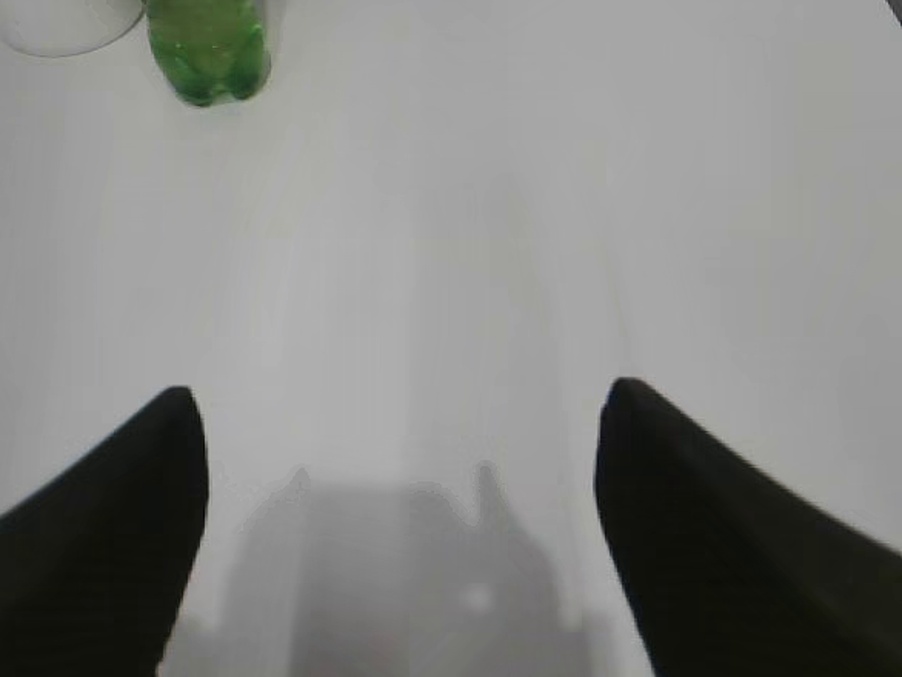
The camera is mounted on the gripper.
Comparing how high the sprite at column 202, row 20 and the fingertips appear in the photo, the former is higher.
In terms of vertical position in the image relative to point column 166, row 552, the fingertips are further up.
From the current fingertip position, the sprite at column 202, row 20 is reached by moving 92 mm to the left, 38 mm up and 286 mm forward.
